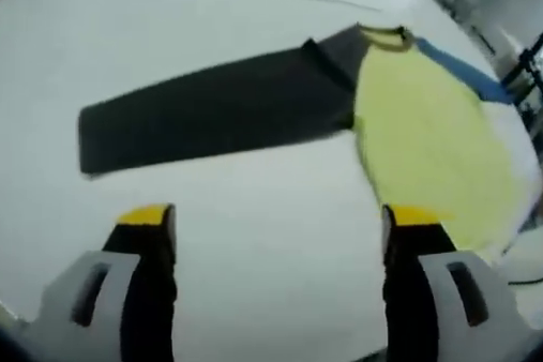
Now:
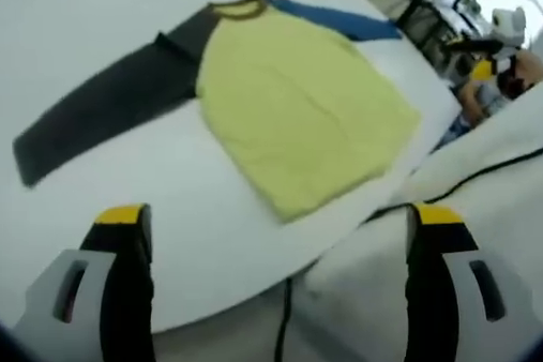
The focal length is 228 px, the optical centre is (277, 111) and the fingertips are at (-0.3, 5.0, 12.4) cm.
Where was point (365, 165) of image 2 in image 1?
[479, 236]
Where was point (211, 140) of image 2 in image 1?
[365, 185]
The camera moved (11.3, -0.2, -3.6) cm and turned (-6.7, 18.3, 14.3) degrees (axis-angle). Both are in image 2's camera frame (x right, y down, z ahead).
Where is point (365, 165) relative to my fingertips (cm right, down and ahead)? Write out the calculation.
Match in image 1: (479, 236)
Lens distortion: too large to triangulate
Depth ≈ 31.7 cm
Right of the camera ≈ 13.2 cm
Down from the camera ≈ 8.1 cm
From the fingertips = (right, down, depth) - fingertips = (13.2, 8.1, 31.7) - (-0.3, 5.0, 12.4) = (13.5, 3.1, 19.3) cm
Between the fingers? no
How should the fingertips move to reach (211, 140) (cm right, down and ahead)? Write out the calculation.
Match in image 1: (365, 185)
Lens distortion: too large to triangulate
Depth ≈ 27.1 cm
Right of the camera ≈ -8.1 cm
Down from the camera ≈ 3.6 cm
From the fingertips = (right, down, depth) - fingertips = (-8.1, 3.6, 27.1) - (-0.3, 5.0, 12.4) = (-7.8, -1.4, 14.7) cm
Between the fingers? no
